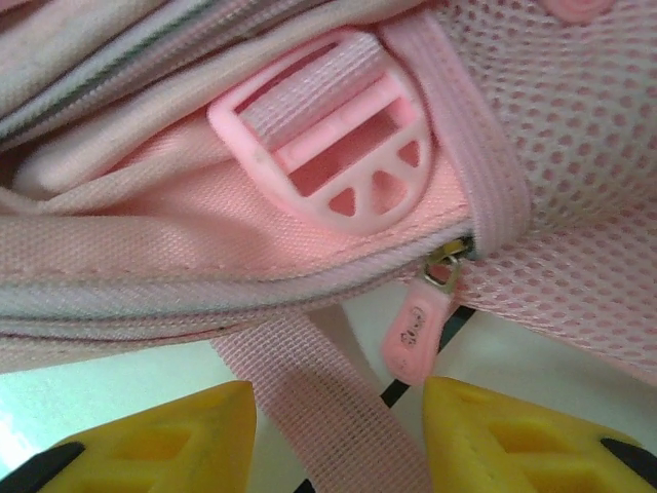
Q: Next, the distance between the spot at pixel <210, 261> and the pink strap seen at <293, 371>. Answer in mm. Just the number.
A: 47
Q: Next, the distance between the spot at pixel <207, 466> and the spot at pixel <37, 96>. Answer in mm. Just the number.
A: 66
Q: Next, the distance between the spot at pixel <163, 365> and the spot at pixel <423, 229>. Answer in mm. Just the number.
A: 74
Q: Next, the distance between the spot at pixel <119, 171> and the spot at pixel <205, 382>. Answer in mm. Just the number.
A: 57
